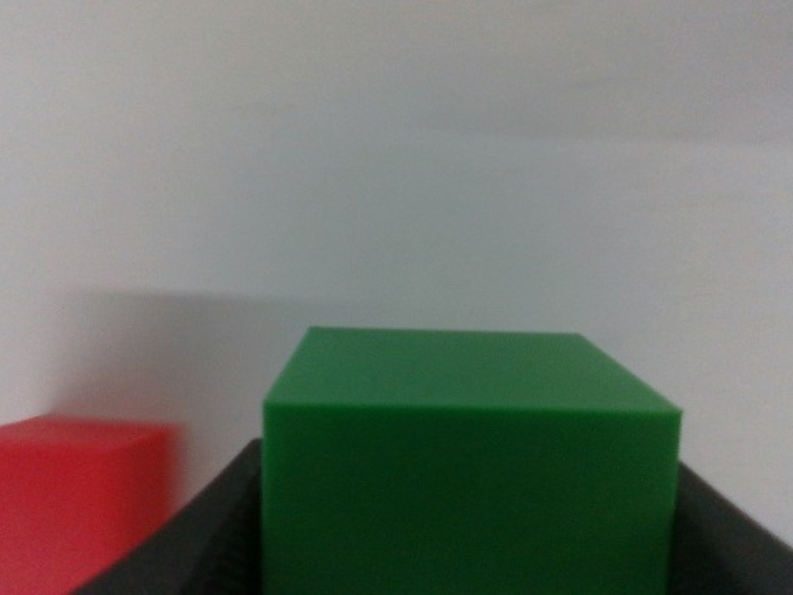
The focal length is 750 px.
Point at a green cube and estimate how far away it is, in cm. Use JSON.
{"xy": [470, 448], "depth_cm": 10.9}
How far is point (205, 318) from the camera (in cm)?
25.7
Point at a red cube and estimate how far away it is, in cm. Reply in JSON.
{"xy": [66, 480], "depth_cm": 19.3}
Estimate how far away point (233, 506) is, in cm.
9.2
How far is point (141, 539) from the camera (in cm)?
21.4
